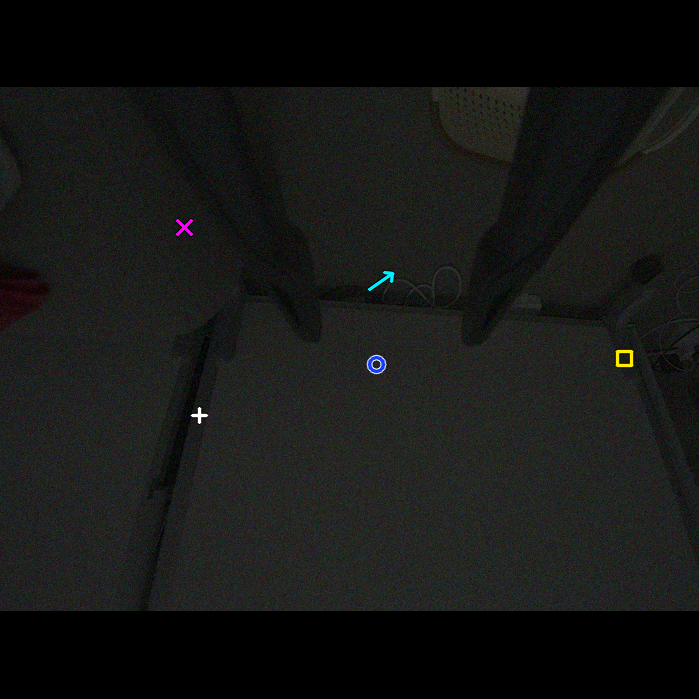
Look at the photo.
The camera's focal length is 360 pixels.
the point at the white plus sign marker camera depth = 70.2 cm
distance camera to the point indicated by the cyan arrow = 85.4 cm
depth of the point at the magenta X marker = 35.8 cm
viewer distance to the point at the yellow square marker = 81.5 cm
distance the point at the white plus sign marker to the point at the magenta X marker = 43.9 cm
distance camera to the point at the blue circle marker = 77.6 cm
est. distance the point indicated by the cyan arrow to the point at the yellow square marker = 62.4 cm
